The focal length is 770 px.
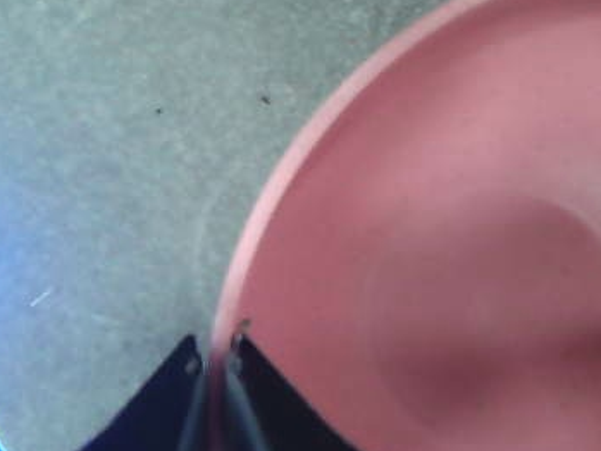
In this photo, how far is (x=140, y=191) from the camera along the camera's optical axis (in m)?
0.19

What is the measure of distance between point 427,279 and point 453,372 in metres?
0.02

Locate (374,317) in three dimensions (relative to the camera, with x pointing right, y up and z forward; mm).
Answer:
(16, -20, 169)

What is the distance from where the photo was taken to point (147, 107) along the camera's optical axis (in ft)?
0.63

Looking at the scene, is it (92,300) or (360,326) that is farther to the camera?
(92,300)

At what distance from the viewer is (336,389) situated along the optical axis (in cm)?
16.1

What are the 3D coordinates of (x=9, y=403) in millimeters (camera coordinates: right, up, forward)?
(-76, -47, 199)

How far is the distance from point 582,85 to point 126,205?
107 mm

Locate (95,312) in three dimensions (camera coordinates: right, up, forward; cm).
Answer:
(-5.3, -2.3, 19.7)

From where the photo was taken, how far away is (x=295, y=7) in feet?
0.62

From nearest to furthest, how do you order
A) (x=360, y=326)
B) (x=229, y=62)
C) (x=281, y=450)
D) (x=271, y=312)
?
(x=281, y=450)
(x=271, y=312)
(x=360, y=326)
(x=229, y=62)

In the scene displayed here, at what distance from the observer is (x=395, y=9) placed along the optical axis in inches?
7.55

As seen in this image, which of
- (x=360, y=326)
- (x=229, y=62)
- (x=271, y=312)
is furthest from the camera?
(x=229, y=62)

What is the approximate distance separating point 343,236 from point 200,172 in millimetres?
50

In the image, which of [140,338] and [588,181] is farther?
[140,338]

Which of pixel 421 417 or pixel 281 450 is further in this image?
pixel 421 417

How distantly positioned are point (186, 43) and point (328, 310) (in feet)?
0.25

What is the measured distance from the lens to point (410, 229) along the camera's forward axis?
6.61 inches

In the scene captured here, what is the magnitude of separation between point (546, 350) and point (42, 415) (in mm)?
125

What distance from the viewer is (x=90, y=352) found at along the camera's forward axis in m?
0.20

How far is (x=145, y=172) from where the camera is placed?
0.19 m

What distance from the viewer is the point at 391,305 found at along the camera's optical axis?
0.17 meters

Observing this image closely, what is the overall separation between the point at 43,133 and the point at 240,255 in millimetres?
87
